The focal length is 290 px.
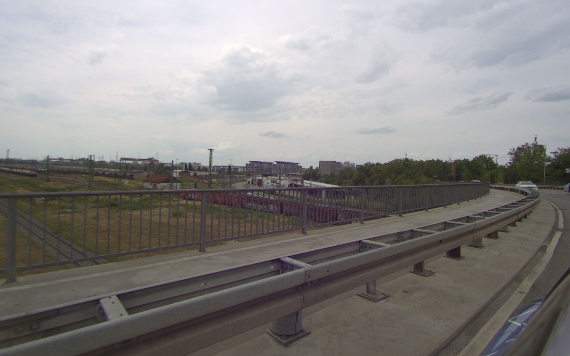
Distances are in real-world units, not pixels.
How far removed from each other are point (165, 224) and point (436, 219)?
159ft

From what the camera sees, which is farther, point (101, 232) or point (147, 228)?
point (147, 228)

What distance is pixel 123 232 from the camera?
42.4 metres

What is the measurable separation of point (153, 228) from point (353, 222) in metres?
44.6

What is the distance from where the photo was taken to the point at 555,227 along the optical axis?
29.0ft

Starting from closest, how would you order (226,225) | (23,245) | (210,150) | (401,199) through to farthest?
(401,199)
(23,245)
(226,225)
(210,150)

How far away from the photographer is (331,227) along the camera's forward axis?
5050cm

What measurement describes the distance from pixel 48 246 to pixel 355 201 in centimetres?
4189

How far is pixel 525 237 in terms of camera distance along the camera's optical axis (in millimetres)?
7067

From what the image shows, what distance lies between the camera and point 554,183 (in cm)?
5702

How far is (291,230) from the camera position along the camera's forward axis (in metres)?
48.4

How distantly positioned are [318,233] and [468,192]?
31.9 meters

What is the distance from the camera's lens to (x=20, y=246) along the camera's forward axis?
33548 mm

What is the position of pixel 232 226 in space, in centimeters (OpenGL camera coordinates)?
(-836, -853, -5007)

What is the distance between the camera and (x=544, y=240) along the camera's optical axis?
275 inches

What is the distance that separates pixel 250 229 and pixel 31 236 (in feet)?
98.9

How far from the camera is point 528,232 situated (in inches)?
301

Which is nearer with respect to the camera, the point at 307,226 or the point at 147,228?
the point at 147,228

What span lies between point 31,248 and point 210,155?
38.9 metres

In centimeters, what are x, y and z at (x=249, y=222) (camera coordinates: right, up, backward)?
(-565, -840, -5327)

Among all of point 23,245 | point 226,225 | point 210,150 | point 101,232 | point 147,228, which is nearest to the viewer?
point 23,245

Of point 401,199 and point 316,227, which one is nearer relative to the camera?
point 401,199

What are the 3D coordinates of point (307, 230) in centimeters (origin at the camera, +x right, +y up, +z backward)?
(433, -881, -4819)
